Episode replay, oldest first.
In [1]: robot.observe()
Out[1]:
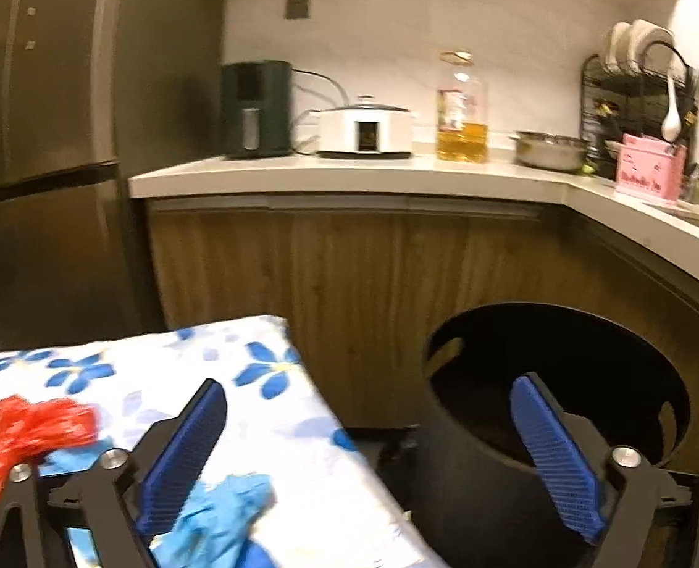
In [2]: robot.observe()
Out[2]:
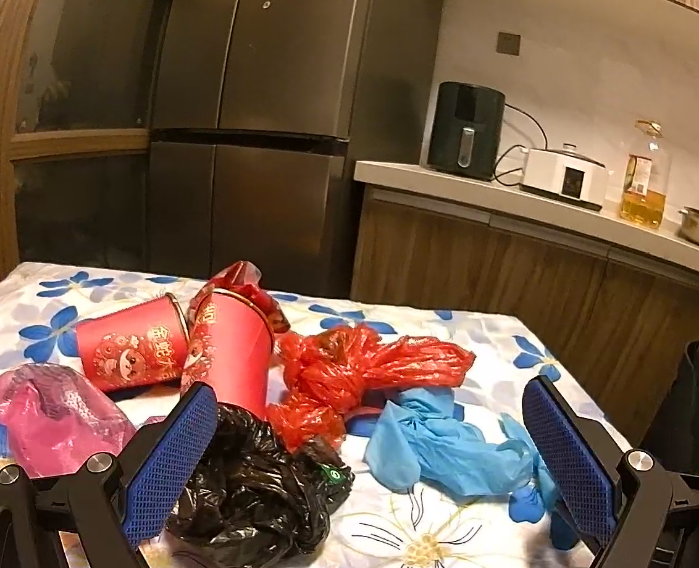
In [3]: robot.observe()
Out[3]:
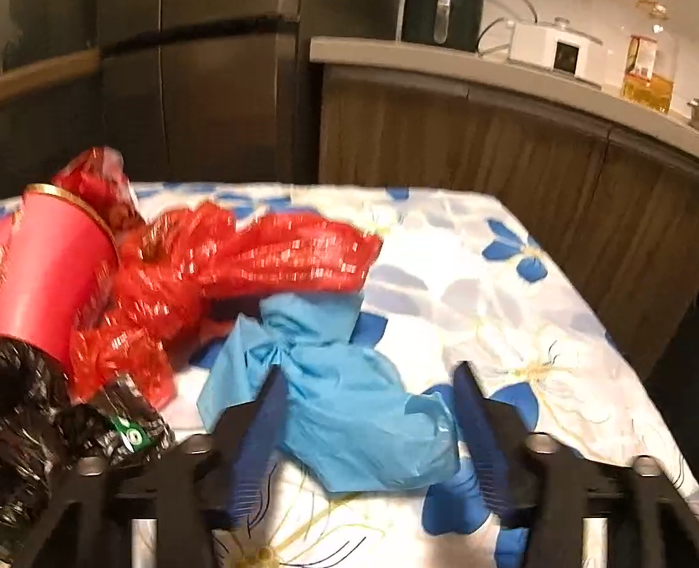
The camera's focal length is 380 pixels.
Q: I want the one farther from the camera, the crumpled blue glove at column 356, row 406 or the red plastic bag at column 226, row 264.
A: Farther: the red plastic bag
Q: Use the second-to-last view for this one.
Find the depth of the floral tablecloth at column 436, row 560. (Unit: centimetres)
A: It's roughly 15.4 centimetres from the lens.
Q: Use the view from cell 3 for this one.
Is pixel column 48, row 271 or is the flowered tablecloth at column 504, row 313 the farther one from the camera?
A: The flowered tablecloth at column 504, row 313, by depth.
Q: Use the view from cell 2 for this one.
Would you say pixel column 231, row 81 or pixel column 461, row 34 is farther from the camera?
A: Pixel column 461, row 34 sits farther back.
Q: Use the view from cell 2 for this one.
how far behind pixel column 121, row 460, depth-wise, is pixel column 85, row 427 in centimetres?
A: Approximately 5.8 centimetres.
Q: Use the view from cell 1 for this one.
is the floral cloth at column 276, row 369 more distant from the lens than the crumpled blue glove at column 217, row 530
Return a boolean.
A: true
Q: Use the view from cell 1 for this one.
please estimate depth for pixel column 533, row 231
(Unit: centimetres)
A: The depth is 74.0 centimetres.
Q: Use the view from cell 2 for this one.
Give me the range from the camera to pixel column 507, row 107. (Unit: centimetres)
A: Approximately 116.2 centimetres.
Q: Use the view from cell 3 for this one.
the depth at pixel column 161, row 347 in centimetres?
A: That's 14.4 centimetres.
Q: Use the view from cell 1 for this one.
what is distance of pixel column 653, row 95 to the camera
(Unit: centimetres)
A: It's 78.1 centimetres away.
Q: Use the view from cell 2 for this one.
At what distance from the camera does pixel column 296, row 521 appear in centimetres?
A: Close to 14.3 centimetres.
